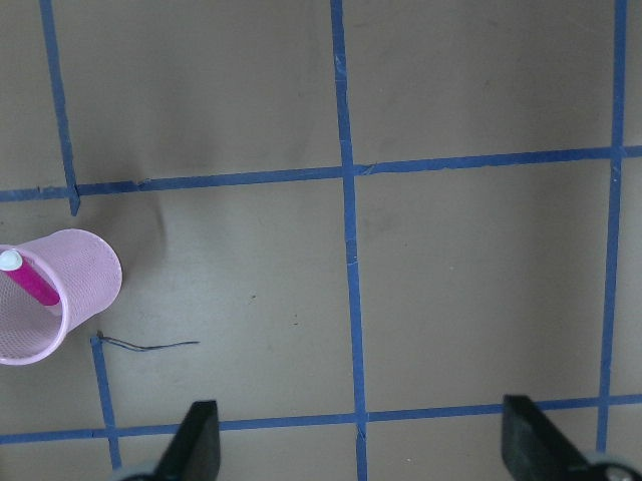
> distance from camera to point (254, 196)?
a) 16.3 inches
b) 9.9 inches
a)
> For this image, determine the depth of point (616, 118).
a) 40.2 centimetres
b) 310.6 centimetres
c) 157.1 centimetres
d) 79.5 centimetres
a)
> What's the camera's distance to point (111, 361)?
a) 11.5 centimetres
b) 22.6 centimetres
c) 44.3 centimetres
c)
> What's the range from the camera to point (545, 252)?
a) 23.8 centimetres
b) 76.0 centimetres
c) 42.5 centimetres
c)
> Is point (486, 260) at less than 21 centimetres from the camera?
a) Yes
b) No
b)
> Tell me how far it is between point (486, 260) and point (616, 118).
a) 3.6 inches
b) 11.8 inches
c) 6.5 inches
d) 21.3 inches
c)
